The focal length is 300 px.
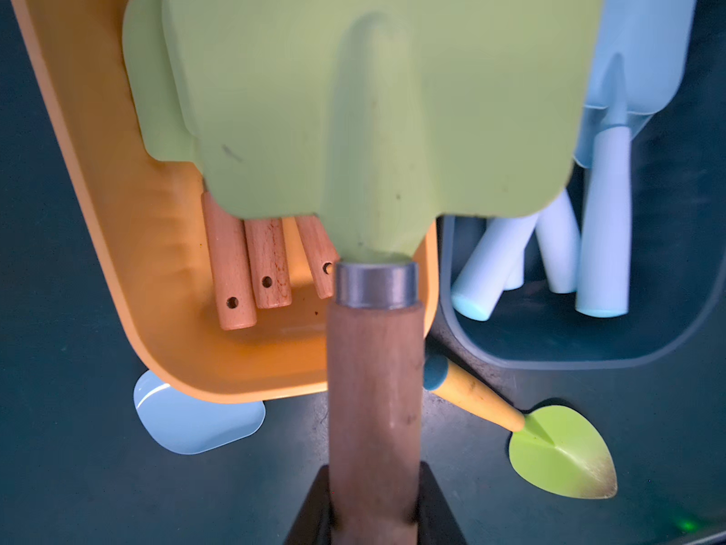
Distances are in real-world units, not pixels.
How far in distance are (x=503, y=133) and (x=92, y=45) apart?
195 millimetres

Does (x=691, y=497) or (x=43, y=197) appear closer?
(x=43, y=197)

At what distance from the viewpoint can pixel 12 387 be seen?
0.237 m

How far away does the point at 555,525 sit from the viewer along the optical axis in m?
0.286

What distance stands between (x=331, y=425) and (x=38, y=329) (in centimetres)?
28.0

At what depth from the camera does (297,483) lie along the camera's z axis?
26.4 centimetres

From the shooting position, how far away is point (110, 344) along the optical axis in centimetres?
23.3

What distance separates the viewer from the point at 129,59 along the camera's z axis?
168 millimetres

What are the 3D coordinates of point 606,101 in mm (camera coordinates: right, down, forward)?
(139, -91, 174)

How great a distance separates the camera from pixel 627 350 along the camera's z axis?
18.9cm

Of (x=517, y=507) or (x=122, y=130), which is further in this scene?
(x=517, y=507)

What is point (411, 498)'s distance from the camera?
6.8 centimetres

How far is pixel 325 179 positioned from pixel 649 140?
0.827 ft

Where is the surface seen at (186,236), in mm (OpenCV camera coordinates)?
(-118, -22, 209)

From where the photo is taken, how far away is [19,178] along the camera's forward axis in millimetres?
208

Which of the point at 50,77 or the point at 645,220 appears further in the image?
the point at 645,220
